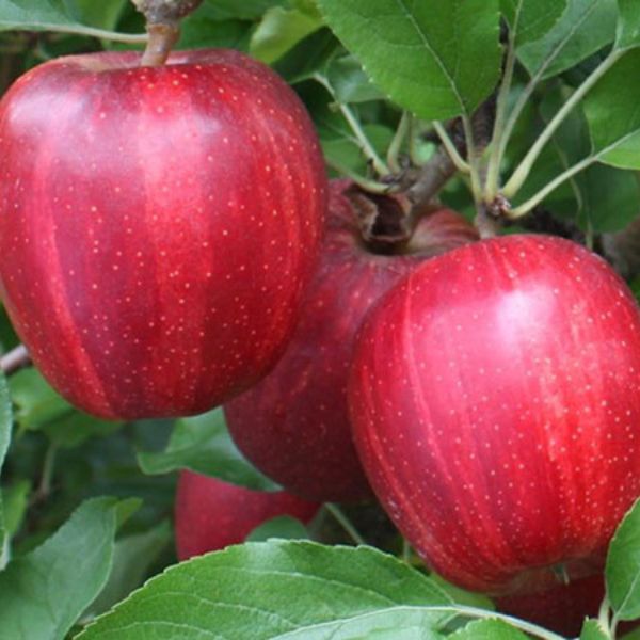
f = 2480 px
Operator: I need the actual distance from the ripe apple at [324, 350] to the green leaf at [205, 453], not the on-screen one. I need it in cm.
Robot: Just about 9.9 centimeters.
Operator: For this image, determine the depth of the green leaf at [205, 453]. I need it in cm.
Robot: 66.9 centimeters.
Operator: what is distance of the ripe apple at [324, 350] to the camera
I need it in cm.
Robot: That's 57.9 centimeters.
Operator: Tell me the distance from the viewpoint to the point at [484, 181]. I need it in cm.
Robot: The depth is 56.6 centimeters.
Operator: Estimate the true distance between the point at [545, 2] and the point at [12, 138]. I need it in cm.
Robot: 12.0 centimeters or so.
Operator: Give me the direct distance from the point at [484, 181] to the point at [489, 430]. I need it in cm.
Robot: 7.4 centimeters
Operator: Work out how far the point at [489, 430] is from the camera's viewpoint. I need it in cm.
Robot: 51.6 centimeters.
